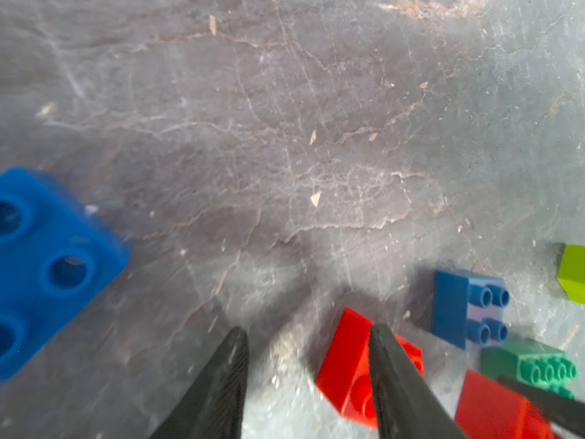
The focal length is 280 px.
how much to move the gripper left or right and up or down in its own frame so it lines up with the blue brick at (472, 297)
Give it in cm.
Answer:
In the gripper frame, pointing the fingers straight at the blue brick at (472, 297) calls for a shift of 8.3 centimetres to the right and 2.1 centimetres down.
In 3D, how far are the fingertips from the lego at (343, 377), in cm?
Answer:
About 2.6 centimetres straight-line.
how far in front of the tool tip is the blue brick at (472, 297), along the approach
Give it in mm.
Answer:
Looks like 38 millimetres.
